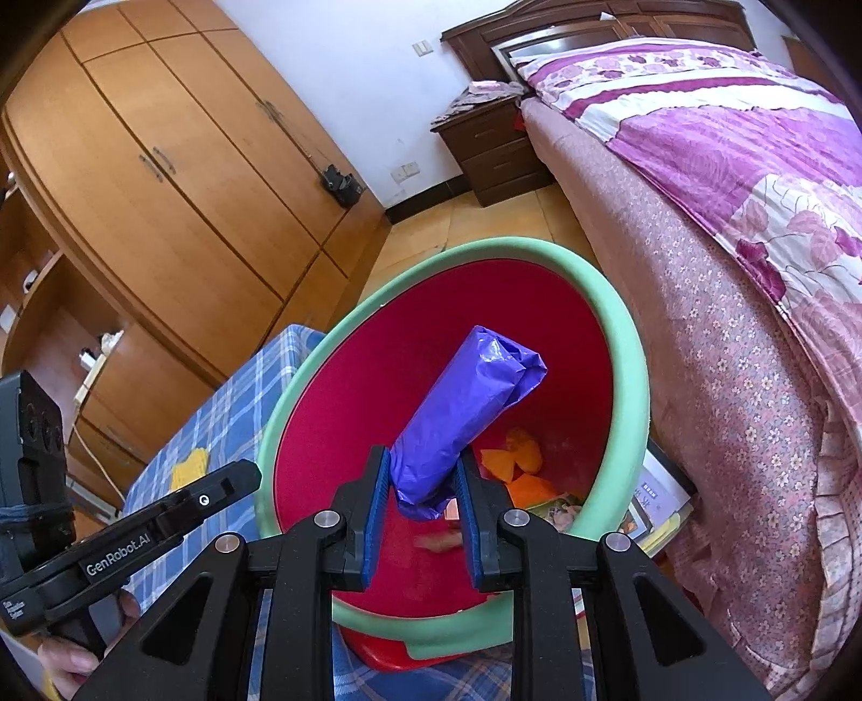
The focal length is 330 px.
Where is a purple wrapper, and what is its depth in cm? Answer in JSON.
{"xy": [466, 410], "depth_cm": 10.7}
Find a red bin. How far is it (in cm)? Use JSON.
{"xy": [620, 345], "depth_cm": 11.2}
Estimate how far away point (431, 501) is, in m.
0.113
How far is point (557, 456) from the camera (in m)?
0.339
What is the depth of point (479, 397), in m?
0.106
